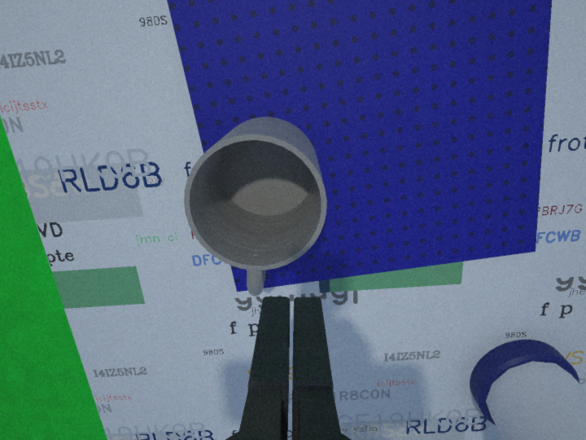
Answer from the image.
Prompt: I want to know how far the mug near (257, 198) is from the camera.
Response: ~30.4 centimetres

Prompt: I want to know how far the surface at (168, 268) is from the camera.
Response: ~33.4 centimetres

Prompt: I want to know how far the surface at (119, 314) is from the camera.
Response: ~35.1 centimetres

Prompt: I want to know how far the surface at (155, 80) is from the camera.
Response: ~28.0 centimetres

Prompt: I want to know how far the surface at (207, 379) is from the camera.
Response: ~37.5 centimetres

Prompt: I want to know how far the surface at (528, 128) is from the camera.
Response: ~28.7 centimetres

